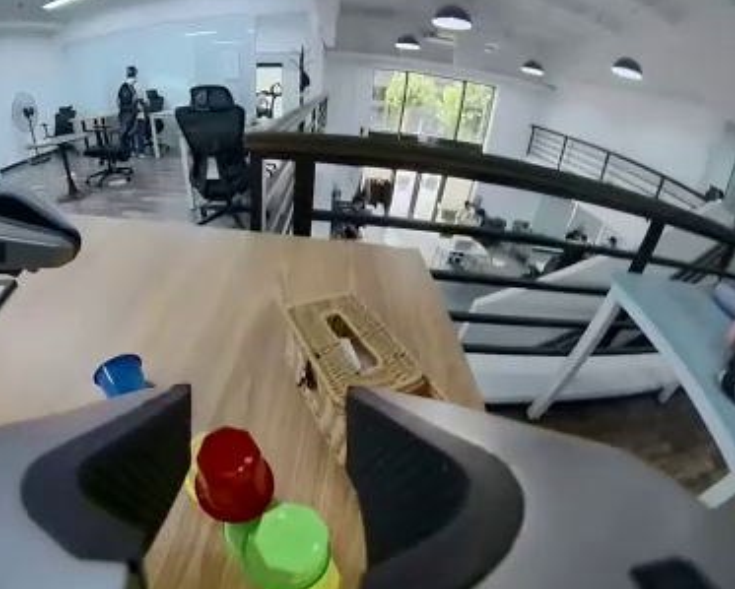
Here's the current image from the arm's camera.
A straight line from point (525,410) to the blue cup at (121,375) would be 163.1 cm long.
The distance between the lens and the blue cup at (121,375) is 30.5 cm.
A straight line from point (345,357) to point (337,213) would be 63.1 cm long.
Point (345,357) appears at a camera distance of 39.0 cm.
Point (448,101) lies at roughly 601.5 cm from the camera.
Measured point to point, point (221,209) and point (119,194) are 173.1 cm apart.
